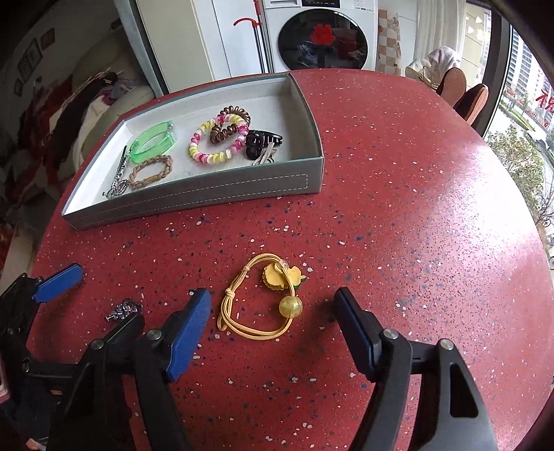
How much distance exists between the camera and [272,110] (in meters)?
0.24

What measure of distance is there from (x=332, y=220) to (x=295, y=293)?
2.33 inches

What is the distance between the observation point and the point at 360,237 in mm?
140

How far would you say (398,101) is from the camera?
0.796ft

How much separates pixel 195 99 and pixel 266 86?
0.355 feet

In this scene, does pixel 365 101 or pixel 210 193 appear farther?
pixel 365 101

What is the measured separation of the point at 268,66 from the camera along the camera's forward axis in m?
0.83

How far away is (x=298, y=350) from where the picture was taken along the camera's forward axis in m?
0.11

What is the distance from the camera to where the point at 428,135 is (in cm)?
19.4

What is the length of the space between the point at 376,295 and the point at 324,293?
0.03 metres

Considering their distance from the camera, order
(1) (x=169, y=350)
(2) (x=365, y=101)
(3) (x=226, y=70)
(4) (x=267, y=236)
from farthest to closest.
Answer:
1. (3) (x=226, y=70)
2. (2) (x=365, y=101)
3. (4) (x=267, y=236)
4. (1) (x=169, y=350)

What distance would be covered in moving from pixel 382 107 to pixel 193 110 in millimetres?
282

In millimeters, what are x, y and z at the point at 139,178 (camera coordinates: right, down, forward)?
(-152, -67, 205)

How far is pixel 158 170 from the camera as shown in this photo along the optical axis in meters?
0.20

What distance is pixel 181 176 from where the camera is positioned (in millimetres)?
192

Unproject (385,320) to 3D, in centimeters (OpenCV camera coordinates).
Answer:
(7.0, 5.1, 11.0)

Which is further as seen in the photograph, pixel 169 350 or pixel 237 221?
pixel 237 221
